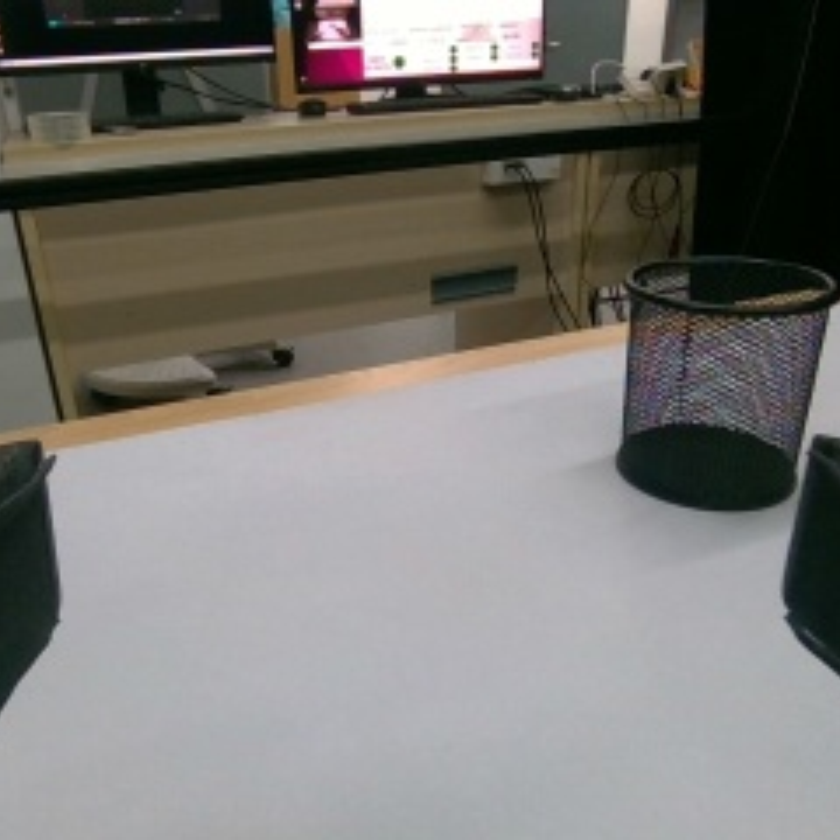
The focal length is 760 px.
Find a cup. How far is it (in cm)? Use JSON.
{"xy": [722, 376], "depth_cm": 32.4}
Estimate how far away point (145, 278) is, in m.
1.450
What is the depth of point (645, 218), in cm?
174.3
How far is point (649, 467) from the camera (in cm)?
36.0
